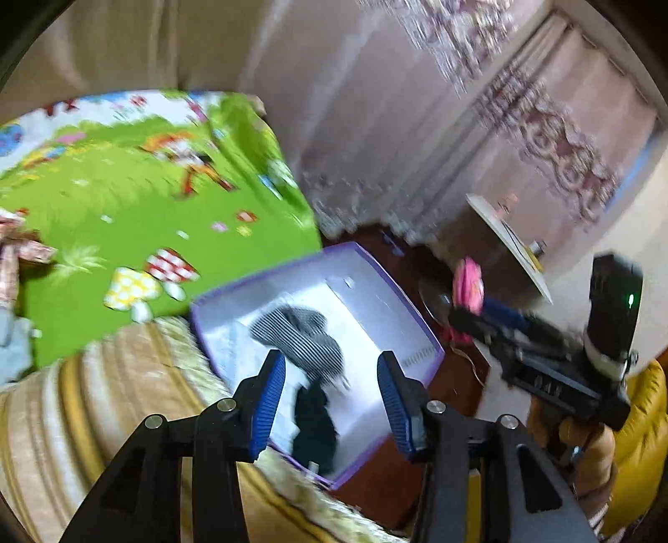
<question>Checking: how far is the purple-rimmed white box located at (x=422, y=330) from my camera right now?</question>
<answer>About 0.409 m</answer>
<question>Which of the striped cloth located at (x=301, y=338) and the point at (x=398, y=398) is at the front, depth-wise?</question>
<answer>The point at (x=398, y=398)</answer>
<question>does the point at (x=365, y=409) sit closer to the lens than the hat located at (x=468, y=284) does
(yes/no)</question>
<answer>No</answer>
